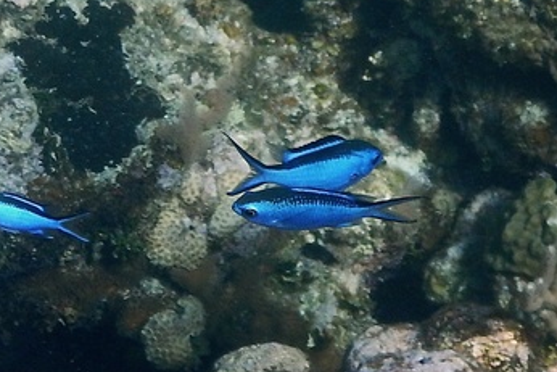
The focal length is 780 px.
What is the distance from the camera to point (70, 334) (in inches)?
231

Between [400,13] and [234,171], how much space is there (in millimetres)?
1885

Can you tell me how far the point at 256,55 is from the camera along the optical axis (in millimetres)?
6442

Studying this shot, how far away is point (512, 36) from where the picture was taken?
5.37 metres

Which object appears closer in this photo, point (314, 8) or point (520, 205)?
point (520, 205)

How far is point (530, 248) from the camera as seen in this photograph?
5219 millimetres

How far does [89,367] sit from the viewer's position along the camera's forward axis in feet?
19.5

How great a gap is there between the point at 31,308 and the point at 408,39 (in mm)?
3639

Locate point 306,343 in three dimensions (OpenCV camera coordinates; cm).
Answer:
(21, 118, 582)

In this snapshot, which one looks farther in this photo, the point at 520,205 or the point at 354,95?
the point at 354,95

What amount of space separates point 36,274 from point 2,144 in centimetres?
105

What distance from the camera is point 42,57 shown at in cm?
565

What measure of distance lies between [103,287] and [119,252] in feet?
1.04

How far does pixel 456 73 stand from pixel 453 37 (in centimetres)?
34

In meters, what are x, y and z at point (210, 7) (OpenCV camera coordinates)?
(-0.56, -1.46, 6.33)

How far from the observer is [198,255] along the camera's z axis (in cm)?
575

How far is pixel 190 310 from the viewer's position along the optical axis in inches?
228

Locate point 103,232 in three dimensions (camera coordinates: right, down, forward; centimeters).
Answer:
(-129, 35, 564)

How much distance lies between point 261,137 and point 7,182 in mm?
1981

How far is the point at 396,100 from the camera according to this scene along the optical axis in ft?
21.1
